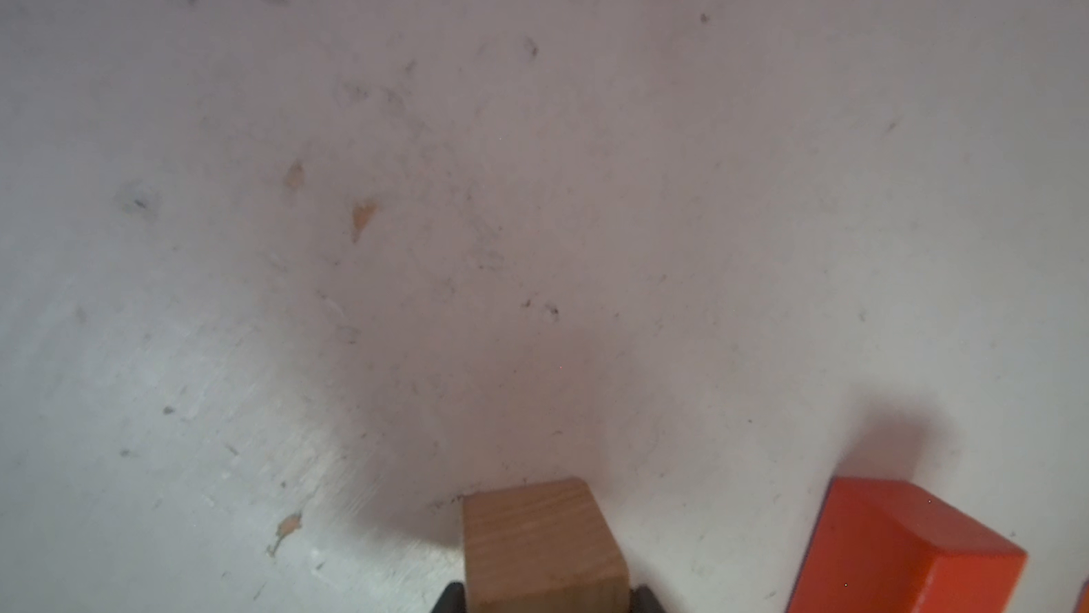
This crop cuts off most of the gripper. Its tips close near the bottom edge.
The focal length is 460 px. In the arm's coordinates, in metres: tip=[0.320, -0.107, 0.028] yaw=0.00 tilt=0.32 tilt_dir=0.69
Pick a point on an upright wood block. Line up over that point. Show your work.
Upright wood block: at (543, 550)
Spot straight below the gripper: (541, 610)
Offset right in the image ≈ 0.000 m
Offset up in the image ≈ 0.016 m
Image right, in the arm's axes = (cos(yaw), sin(yaw)) = (cos(0.00), sin(0.00)) = (1.000, 0.000)
Image up, in the arm's axes = (-sin(yaw), cos(yaw)) = (0.000, 1.000)
Move = offset right * image right + offset up * image up = 0.000 * (1.000, 0.000) + 0.016 * (0.000, 1.000) = (0.000, 0.016) m
New position = tip + move = (0.320, -0.107) + (0.000, 0.016) = (0.320, -0.091) m
Length of the move = sqrt(0.000^2 + 0.016^2) = 0.016 m
Lined up before moving (within 0.02 m)? 0.016 < 0.02, so yes
